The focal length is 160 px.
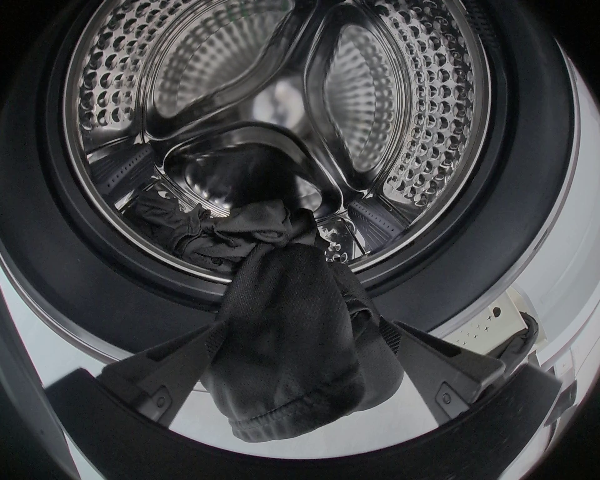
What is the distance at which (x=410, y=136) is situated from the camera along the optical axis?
242 millimetres

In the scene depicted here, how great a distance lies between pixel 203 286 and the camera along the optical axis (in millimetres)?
114

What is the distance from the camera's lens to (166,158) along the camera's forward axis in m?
0.228

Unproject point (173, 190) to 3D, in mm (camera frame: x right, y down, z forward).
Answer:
(-246, -97, 260)

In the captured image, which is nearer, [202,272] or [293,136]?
[202,272]

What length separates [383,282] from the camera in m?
0.130

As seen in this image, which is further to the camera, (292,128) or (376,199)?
(376,199)

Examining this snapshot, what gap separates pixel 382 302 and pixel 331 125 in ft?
0.896

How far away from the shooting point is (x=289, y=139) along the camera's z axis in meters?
0.251

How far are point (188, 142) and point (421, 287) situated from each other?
1.236 feet

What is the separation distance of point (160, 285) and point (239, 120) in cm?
25.7

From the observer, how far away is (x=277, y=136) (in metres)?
0.244

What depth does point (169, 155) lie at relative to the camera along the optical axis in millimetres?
227

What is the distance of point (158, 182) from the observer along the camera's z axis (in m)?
0.231

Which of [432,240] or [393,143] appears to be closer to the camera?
[432,240]

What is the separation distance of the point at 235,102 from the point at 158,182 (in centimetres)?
19.8

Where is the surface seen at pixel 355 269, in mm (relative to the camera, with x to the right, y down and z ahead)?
(52, 28, 145)
